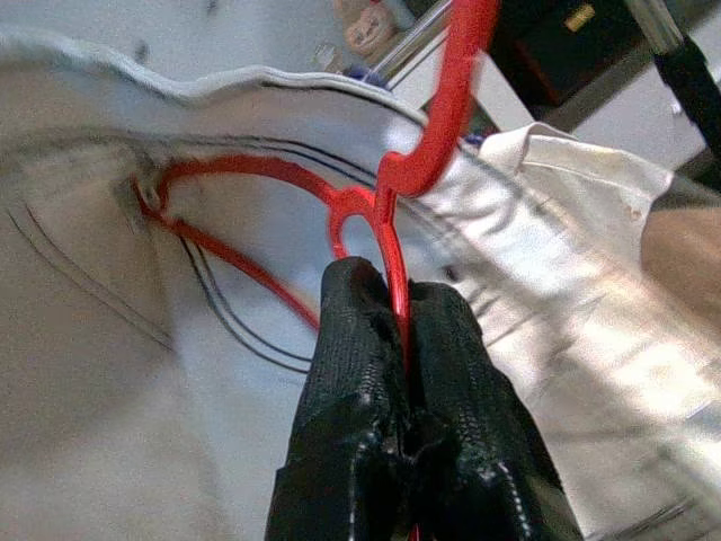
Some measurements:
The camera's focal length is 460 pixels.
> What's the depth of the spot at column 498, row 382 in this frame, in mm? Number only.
63
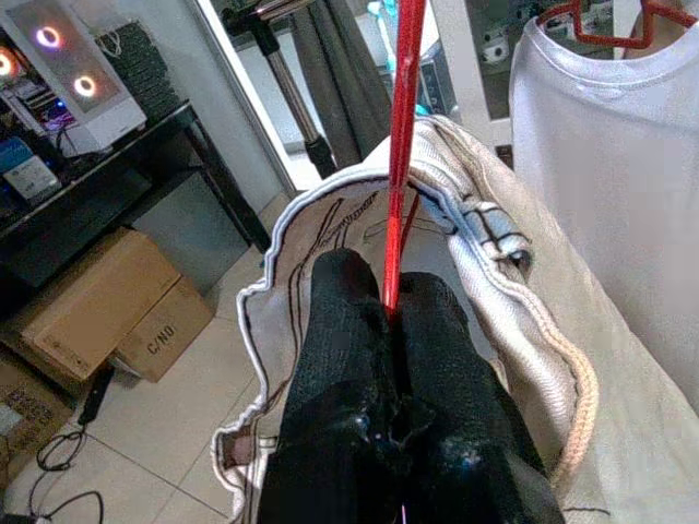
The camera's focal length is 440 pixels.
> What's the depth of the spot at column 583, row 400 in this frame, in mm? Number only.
77
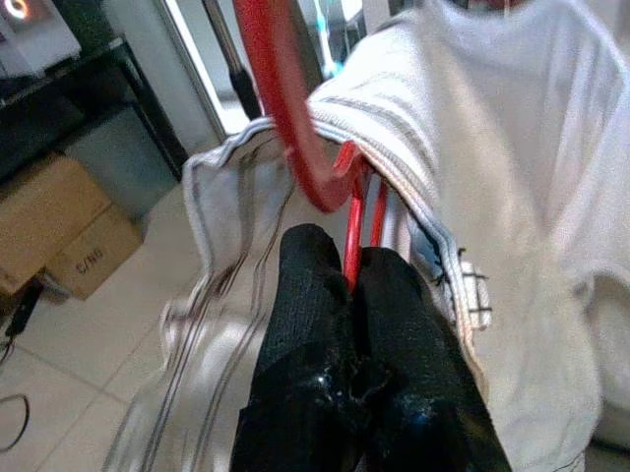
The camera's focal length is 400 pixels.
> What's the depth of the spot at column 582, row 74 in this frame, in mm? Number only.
351
